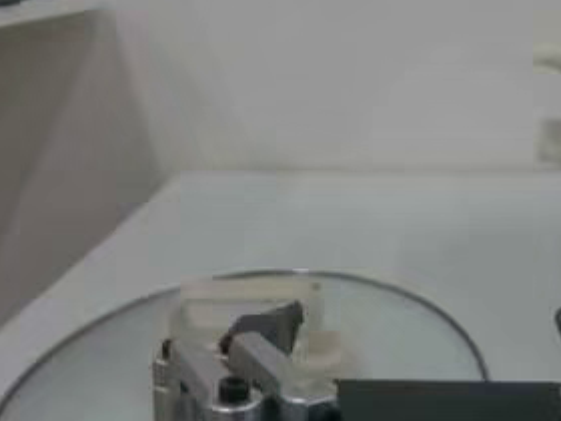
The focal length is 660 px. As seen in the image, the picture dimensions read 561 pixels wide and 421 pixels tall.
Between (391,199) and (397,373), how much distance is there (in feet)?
0.945

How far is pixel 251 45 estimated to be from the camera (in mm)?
762

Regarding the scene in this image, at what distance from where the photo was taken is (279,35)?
0.750 m

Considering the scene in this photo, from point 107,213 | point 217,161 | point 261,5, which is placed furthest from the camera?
point 107,213

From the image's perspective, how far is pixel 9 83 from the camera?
2.810 feet

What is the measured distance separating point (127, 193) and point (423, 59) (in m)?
0.405

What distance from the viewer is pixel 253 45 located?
0.761 m

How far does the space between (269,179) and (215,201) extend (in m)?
0.078

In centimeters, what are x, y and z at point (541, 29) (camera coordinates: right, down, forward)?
(28.4, -19.8, 67.2)

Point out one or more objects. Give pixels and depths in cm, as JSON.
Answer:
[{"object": "cover", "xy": [95, 397], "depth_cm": 44.0}]

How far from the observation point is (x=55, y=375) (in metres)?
0.467

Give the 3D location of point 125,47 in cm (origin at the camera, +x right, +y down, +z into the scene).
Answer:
(-17.7, -19.2, 80.3)

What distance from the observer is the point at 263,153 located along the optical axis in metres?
0.801

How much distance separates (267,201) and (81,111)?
28.8 cm

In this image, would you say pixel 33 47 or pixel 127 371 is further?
pixel 33 47

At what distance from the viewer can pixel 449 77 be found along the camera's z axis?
715mm

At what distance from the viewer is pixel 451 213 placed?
24.73 inches

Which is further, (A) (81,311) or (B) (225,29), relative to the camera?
(B) (225,29)
